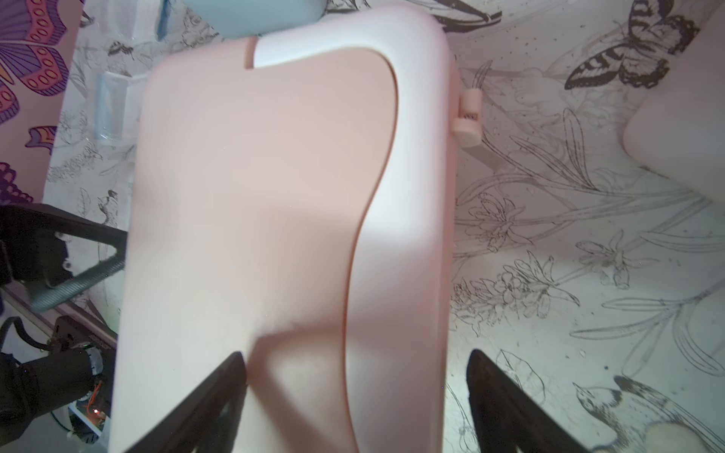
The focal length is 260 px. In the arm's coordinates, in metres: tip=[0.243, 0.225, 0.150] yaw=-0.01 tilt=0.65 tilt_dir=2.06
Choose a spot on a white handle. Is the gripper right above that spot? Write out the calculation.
White handle: pixel (408, 176)
Going straight down, the gripper lands at: (357, 367)
Gap right in the image ≈ 0.021 m
Gap up in the image ≈ 0.064 m
Image right, in the arm's axes = (cos(yaw), sin(yaw)) = (cos(-0.01), sin(-0.01)) = (1.000, -0.010)
Image up, in the arm's axes = (-sin(yaw), cos(yaw)) = (0.010, 1.000)
Move = gap right × image right + gap up × image up = 0.021 × (1.000, -0.010) + 0.064 × (0.010, 1.000) = (0.022, 0.064) m
New position = tip + move = (0.243, 0.225) + (0.022, 0.064) = (0.265, 0.289) m
Distance to move = √(0.022² + 0.064²) = 0.068 m
Lined up (within 0.02 m)? 0.068 ≥ 0.02, so no
